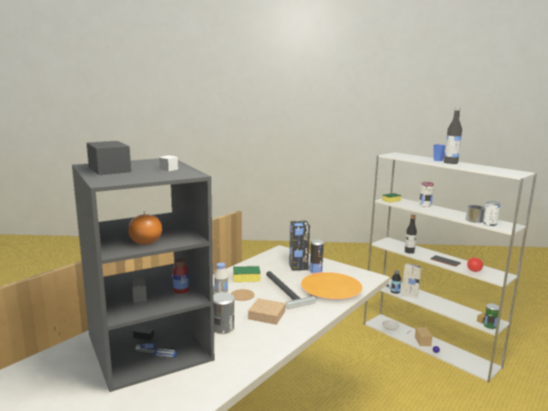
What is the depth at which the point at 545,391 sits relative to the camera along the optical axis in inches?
96.21

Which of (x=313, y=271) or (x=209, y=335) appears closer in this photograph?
(x=209, y=335)

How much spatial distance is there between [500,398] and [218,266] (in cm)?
171.5

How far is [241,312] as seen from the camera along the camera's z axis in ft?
5.189

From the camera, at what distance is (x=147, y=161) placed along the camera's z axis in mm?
1351

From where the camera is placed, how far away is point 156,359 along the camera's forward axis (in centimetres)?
129.7

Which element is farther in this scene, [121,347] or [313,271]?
[313,271]

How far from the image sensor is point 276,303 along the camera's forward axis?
1574 mm

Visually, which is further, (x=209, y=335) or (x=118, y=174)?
(x=209, y=335)

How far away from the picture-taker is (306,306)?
5.331 feet

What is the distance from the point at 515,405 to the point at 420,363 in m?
0.506

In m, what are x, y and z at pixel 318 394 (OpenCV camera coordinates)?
(0.226, 0.967, 2.392)

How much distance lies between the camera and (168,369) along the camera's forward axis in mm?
1253

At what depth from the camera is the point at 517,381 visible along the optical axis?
252.2 centimetres

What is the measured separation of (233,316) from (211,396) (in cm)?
31.1

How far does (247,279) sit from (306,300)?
0.286 meters

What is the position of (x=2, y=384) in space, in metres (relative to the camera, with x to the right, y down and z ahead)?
(-0.696, 0.459, 1.195)

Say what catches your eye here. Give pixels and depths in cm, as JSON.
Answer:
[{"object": "bottle", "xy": [180, 276], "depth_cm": 128.9}, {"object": "cube", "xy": [168, 163], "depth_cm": 121.7}, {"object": "box", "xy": [266, 311], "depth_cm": 152.2}]
